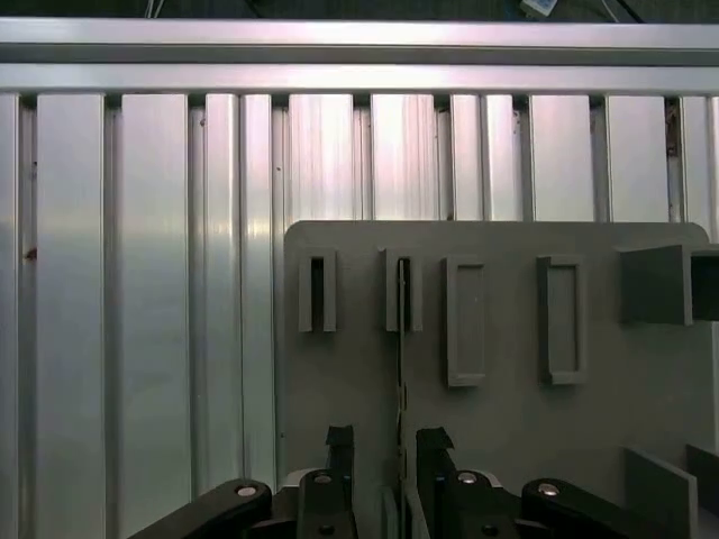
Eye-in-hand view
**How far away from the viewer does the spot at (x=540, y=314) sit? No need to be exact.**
About 21 centimetres.

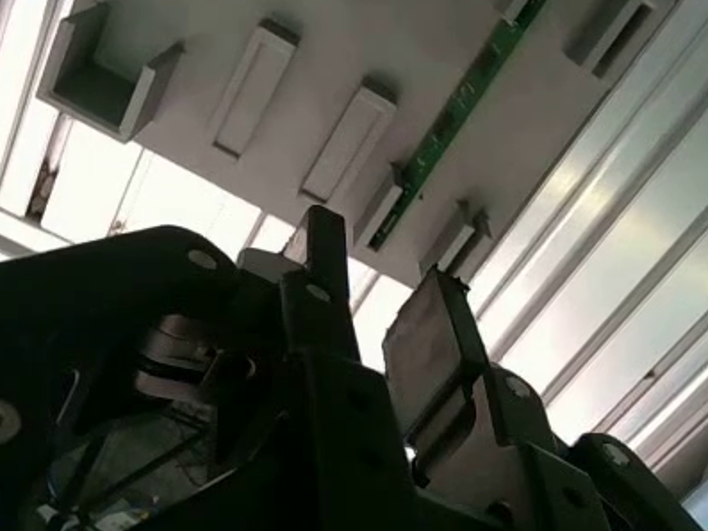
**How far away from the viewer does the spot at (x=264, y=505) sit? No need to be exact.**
About 8 centimetres.

